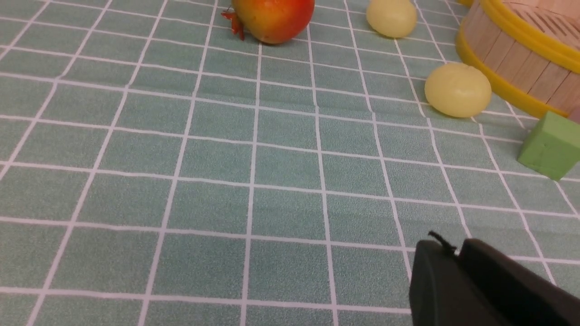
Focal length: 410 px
The 3D distance between the basket seen at (518, 35) and the yellow bun seen at (458, 87) comes to 0.085 m.
Measured across, the yellow bun seen at (458, 87) comes to 0.053 m.
The depth of the yellow bun seen at (458, 87) is 0.333 m.
